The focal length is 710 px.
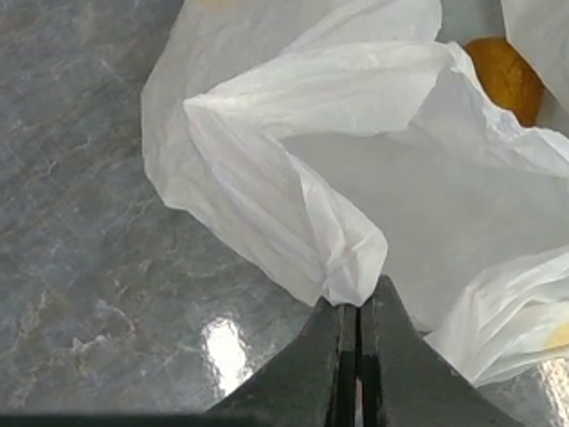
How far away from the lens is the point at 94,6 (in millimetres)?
438

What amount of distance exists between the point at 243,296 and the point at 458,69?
0.900ft

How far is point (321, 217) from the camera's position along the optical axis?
13.1 cm

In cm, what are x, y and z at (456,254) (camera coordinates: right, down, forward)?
(4.5, 1.1, 18.2)

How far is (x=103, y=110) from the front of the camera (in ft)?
1.41

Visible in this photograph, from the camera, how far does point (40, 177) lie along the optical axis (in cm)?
42.8

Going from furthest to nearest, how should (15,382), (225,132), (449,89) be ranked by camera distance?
(15,382) → (449,89) → (225,132)

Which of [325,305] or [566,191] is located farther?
[566,191]

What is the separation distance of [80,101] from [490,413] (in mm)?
391

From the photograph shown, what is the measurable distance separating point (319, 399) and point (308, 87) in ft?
0.28

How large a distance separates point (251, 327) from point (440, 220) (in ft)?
0.81

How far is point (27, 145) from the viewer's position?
1.412 ft

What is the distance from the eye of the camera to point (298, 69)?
0.15 meters

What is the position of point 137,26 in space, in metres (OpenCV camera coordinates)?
(-0.087, -0.113, 0.436)

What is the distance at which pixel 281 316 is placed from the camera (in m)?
0.41

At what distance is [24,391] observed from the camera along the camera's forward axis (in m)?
0.41

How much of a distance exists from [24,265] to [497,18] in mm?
312

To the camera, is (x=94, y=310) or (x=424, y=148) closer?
(x=424, y=148)

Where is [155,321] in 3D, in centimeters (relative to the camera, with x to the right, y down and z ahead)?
(-7.3, 6.2, 41.7)

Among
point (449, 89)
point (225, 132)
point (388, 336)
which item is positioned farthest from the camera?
point (449, 89)

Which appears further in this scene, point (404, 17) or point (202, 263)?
point (202, 263)

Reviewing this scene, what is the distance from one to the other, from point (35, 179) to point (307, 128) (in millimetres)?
309

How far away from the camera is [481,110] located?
0.566ft
